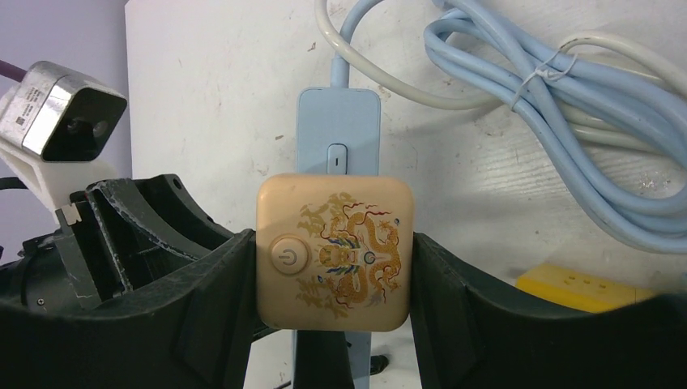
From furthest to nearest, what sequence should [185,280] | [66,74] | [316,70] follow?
[316,70], [66,74], [185,280]

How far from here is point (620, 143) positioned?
0.565 feet

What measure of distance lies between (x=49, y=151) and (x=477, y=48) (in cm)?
24.9

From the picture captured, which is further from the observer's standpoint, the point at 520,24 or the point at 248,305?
the point at 520,24

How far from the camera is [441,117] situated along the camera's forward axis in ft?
0.806

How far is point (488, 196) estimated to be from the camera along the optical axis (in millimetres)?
224

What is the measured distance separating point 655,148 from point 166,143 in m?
0.554

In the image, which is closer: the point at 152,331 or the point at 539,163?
the point at 152,331

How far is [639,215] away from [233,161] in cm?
36.6

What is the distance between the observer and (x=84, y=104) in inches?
6.66

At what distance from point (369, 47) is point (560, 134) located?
16.9 cm

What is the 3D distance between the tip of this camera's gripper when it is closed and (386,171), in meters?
0.136

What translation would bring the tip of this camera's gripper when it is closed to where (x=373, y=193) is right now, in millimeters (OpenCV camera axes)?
(14, -18, -29)

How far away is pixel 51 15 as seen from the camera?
57.8 centimetres

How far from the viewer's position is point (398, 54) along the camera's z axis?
0.269 metres

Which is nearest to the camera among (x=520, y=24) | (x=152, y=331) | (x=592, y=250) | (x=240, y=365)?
(x=152, y=331)

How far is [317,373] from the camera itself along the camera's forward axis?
0.485ft

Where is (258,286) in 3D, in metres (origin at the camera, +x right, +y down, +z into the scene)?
(-0.029, 0.032, 0.123)

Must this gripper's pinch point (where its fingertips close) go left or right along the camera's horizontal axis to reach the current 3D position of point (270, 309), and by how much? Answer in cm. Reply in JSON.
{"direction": "left", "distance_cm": 2.1}

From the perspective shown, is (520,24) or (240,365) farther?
(520,24)

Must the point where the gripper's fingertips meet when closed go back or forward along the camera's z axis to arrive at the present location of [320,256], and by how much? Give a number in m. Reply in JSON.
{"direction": "back", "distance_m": 0.028}

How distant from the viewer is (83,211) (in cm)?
16.4

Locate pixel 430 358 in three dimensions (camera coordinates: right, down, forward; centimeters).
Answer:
(2.8, 5.1, 10.8)

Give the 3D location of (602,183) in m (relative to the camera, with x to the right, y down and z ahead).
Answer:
(0.121, -0.005, 0.161)

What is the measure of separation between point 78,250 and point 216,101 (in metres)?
0.313

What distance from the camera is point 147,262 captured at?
173 mm

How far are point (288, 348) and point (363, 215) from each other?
271mm
